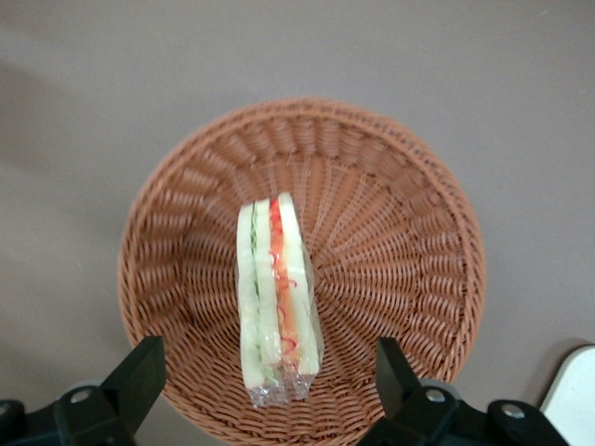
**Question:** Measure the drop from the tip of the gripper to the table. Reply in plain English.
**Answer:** The tool tip's height over the table is 178 mm.

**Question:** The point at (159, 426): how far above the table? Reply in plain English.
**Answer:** The point at (159, 426) is 0 mm above the table.

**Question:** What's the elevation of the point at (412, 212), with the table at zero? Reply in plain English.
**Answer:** The point at (412, 212) is 20 mm above the table.

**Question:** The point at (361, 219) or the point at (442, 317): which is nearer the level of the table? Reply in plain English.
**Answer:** The one that's lower is the point at (361, 219).

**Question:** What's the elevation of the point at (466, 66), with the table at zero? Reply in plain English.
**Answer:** Relative to the table, the height of the point at (466, 66) is 0 mm.

